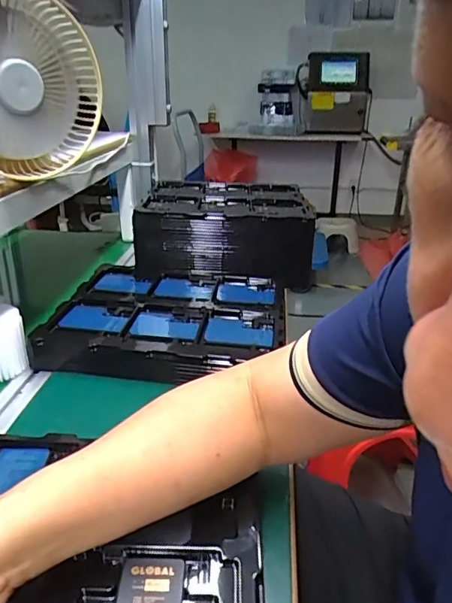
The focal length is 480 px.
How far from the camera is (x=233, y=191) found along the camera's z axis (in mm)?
960

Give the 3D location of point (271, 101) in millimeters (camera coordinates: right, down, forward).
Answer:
(228, -1004, 2394)

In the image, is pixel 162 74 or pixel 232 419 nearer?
pixel 232 419

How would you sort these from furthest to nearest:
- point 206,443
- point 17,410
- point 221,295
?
1. point 221,295
2. point 17,410
3. point 206,443

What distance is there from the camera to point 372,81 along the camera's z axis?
2.46 metres

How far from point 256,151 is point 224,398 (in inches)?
98.80

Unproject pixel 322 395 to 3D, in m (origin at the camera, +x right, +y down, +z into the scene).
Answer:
(0.071, 0.069, 0.350)

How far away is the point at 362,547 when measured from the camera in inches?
19.37

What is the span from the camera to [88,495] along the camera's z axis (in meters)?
0.30

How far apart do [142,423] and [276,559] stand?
15.7 centimetres

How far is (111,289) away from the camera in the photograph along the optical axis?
0.75 m

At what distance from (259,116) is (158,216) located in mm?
1939

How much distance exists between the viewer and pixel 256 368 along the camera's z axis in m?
0.40

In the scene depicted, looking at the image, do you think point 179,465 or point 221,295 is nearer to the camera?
point 179,465

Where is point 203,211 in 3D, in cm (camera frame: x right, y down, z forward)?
(-3.8, -15.6, 82.9)

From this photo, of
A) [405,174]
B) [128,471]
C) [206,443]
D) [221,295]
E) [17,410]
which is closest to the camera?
[128,471]

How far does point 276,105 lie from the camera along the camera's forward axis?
2436 mm

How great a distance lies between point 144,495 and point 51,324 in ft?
1.17

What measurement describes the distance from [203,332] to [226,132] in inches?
85.45

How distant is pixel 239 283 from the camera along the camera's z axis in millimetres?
790

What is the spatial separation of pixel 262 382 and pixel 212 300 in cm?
34.6

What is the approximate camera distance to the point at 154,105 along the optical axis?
0.88 m

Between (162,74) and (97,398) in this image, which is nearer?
(97,398)
